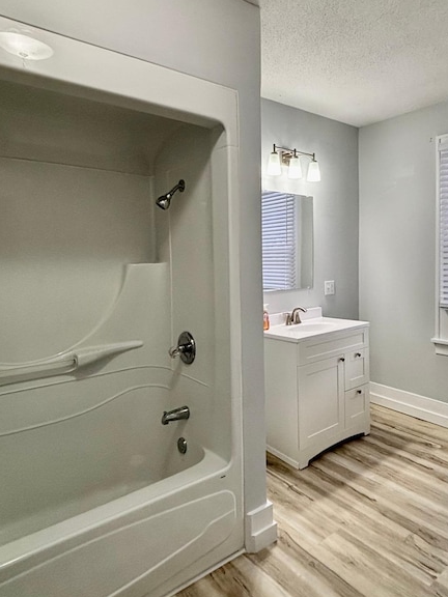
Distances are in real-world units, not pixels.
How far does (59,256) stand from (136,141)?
0.71 m

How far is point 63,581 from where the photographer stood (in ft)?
4.27

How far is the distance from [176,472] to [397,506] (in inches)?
45.9

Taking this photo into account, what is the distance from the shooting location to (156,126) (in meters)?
1.95

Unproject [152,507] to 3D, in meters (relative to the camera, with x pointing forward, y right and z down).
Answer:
(1.45, -0.25, 0.74)

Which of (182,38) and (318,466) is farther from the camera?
(318,466)

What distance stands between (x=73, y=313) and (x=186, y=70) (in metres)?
1.21

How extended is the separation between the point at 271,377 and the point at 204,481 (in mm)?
1039

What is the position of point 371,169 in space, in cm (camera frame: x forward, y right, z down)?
(324, 129, -113)

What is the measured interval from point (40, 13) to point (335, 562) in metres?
2.32

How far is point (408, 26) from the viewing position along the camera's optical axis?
1787 mm

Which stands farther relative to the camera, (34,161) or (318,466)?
(318,466)

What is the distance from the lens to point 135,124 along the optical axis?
6.34 ft

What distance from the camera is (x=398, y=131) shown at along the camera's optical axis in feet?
9.91

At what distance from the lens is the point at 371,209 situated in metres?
3.29

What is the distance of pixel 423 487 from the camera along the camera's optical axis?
2.20 metres

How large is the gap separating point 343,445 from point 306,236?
155cm

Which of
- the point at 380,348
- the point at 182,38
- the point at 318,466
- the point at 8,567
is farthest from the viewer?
the point at 380,348

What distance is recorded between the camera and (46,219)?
6.05ft

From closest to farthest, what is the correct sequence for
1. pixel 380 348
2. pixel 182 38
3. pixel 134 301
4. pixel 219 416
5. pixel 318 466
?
1. pixel 182 38
2. pixel 219 416
3. pixel 134 301
4. pixel 318 466
5. pixel 380 348

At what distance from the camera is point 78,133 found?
1.84 metres

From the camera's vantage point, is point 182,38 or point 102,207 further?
point 102,207

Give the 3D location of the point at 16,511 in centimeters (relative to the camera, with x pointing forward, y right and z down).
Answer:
(180, -89, 91)
